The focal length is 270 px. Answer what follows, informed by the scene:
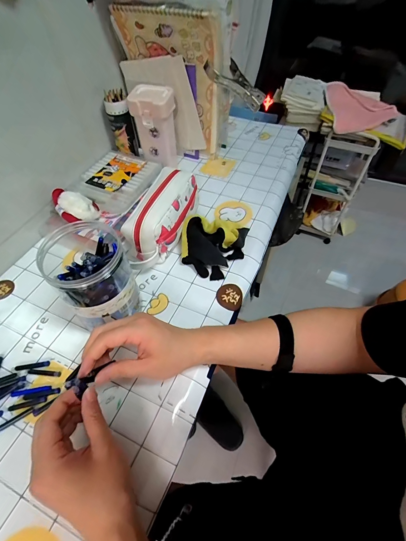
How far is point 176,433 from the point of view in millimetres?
348

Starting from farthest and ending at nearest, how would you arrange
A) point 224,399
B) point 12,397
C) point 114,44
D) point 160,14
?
1. point 224,399
2. point 114,44
3. point 160,14
4. point 12,397

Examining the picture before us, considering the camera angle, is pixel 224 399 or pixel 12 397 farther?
pixel 224 399

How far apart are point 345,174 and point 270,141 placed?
0.78 meters

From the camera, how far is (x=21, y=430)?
1.136 feet

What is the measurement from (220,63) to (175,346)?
549mm

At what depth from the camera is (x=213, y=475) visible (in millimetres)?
868

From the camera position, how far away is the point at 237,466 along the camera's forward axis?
89.1 cm

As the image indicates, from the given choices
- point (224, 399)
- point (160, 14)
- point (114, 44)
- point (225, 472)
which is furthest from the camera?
point (224, 399)

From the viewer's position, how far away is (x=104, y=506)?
24.6 cm

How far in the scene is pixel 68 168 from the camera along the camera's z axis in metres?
0.57

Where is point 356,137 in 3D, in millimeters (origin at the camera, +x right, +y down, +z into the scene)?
(648, -564, 1151)

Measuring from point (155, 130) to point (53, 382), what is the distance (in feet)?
1.64

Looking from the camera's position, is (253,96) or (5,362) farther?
(253,96)

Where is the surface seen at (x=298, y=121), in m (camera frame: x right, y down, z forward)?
(0.437, -0.680, 1.242)

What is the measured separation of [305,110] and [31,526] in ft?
4.80

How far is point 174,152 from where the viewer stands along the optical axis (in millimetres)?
666

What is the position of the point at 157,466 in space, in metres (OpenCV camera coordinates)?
(-0.054, 0.234, 0.325)

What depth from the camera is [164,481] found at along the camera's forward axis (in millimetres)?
318

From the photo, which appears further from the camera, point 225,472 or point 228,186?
point 225,472

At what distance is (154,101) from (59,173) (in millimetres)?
243

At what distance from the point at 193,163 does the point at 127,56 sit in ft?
0.86

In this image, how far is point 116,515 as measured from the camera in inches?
9.72
